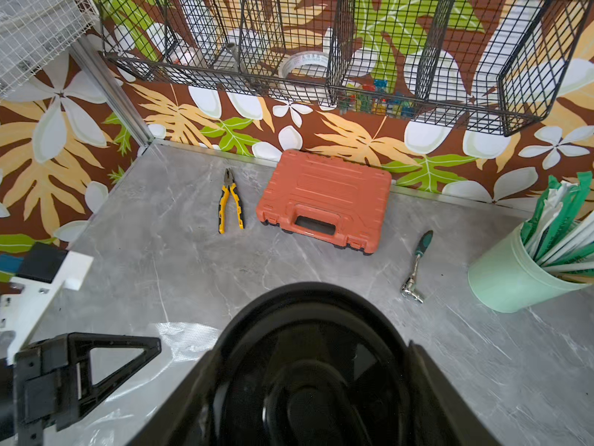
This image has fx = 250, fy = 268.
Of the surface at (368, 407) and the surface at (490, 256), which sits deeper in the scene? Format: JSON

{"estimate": "surface at (490, 256)"}

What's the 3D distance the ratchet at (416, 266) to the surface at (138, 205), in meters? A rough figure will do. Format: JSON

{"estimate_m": 0.67}

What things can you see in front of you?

Pliers, a red-orange case, a ratchet, a green cup of packets, wire baskets and a round black object.

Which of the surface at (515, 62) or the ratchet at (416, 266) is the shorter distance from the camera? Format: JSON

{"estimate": "surface at (515, 62)"}

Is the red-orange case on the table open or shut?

The case is shut.

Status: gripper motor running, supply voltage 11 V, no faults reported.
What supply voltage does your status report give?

11 V

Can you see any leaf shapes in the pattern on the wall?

Yes, the wall pattern has leaf shapes on it.

